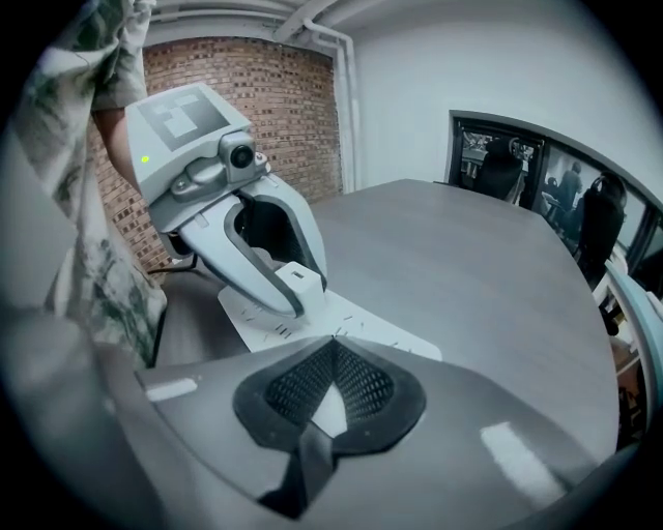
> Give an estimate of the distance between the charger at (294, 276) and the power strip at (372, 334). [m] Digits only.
0.076
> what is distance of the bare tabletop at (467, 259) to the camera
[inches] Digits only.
8.1
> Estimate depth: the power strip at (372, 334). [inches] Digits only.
4.6
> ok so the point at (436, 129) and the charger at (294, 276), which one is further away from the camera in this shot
point at (436, 129)
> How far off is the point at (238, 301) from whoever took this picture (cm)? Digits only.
14.6
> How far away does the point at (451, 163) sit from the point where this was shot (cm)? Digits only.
112.0
